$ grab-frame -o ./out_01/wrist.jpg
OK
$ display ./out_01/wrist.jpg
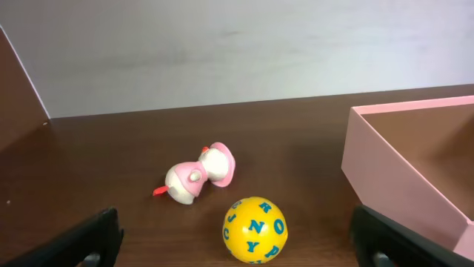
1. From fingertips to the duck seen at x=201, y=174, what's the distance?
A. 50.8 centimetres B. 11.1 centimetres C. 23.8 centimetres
C.
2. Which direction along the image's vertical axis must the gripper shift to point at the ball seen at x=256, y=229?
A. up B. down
B.
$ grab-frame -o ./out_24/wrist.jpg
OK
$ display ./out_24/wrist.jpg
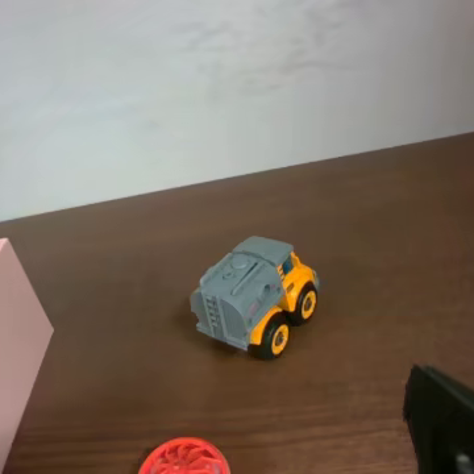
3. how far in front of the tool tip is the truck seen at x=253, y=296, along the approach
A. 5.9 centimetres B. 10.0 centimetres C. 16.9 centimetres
C.
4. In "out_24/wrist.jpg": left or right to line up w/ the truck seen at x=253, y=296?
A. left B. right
B.
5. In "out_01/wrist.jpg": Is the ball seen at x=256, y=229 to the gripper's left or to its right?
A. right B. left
A.
